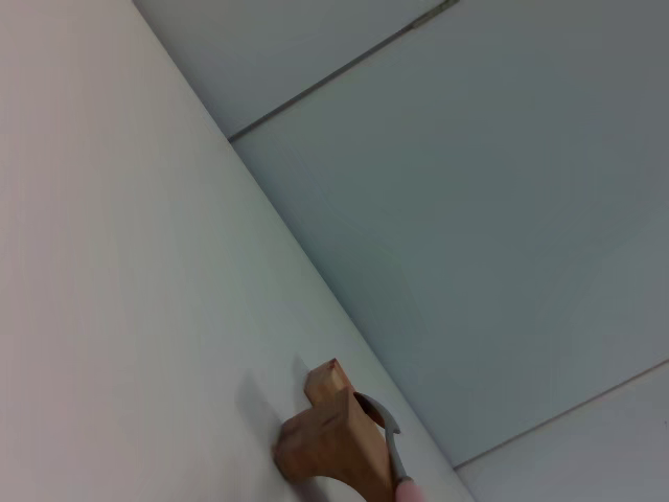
Which is more close to camera, the surface at (228, 255) or the surface at (560, 331)?
The surface at (228, 255).
Which is closer to the camera if you compare the surface at (326, 288) and the surface at (598, 465)?
The surface at (326, 288).
For the surface at (653, 403) and the surface at (134, 97), whose distance to the camera is larger?
The surface at (653, 403).
The surface at (303, 446) is less than 0.089 m from camera, true? Write 1 for yes and 0 for no.
0
